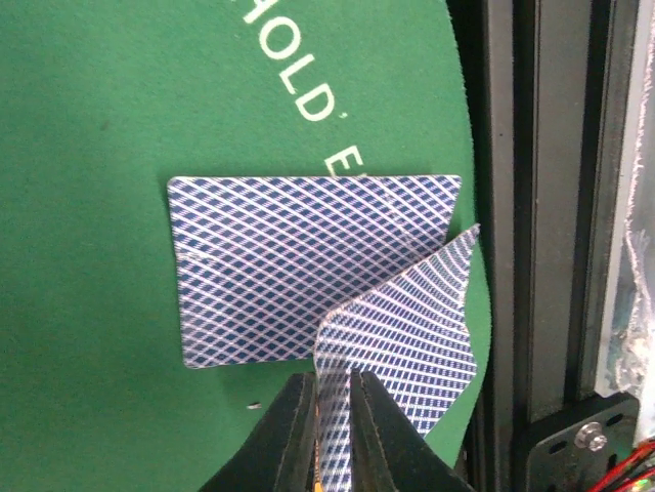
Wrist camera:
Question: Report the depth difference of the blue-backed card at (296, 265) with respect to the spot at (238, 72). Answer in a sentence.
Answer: Behind the spot at (238, 72), at a greater camera distance, sits the blue-backed card at (296, 265), by 20 millimetres.

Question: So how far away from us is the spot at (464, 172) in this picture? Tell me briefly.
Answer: The spot at (464, 172) is at a depth of 135 millimetres.

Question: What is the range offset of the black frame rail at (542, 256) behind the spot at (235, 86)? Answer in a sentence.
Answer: Along the optical axis, the black frame rail at (542, 256) lies beyond the spot at (235, 86) by 56 millimetres.

